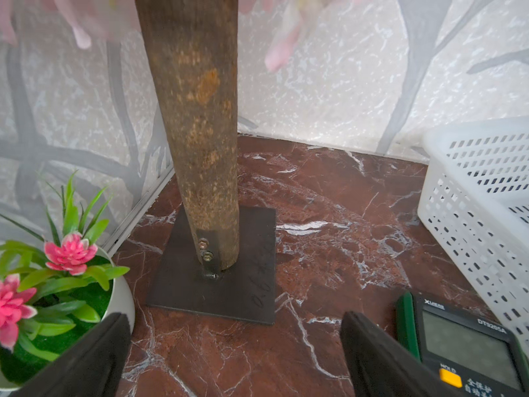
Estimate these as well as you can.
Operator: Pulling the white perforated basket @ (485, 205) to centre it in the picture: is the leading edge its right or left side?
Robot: left
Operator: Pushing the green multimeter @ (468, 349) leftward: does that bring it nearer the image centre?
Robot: yes
